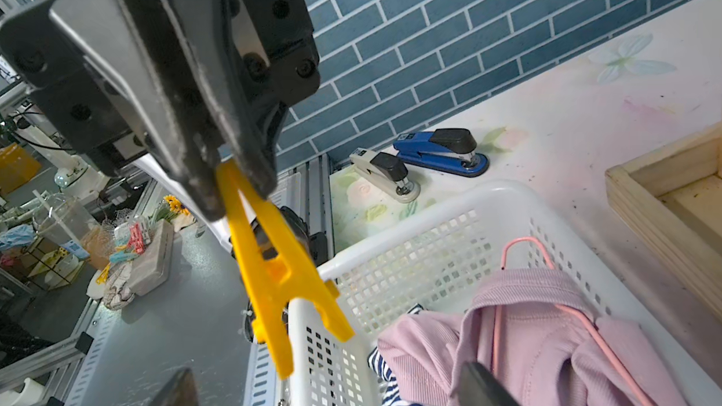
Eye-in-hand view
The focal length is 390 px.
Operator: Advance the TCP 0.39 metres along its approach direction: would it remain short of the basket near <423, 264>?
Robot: no
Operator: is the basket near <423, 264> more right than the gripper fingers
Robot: yes
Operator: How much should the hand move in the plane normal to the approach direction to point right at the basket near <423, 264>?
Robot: 0.109 metres to the right, 0.193 metres down
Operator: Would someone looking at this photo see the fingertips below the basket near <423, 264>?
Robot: yes
